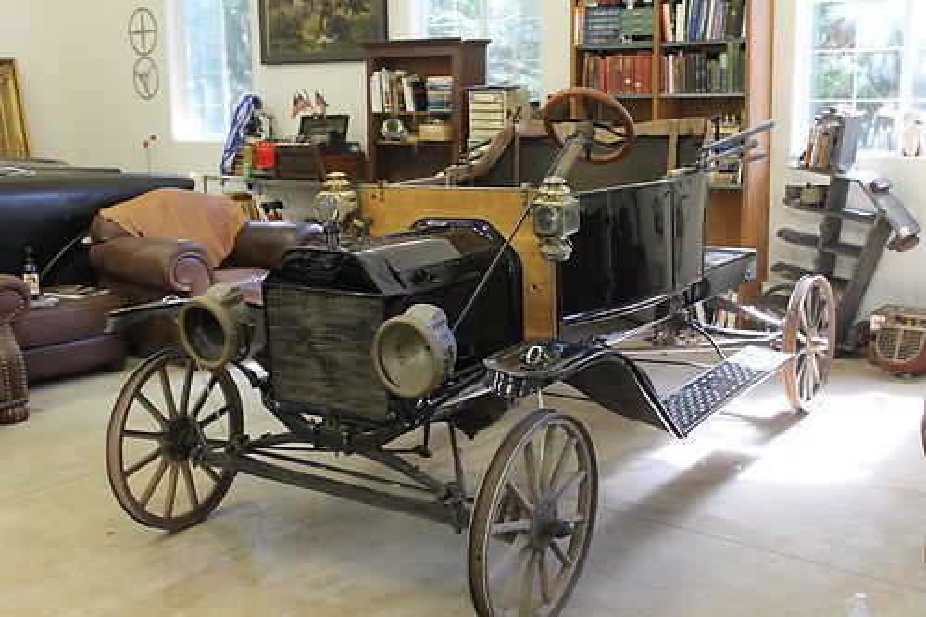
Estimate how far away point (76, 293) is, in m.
6.047
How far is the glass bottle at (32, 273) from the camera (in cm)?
599.6
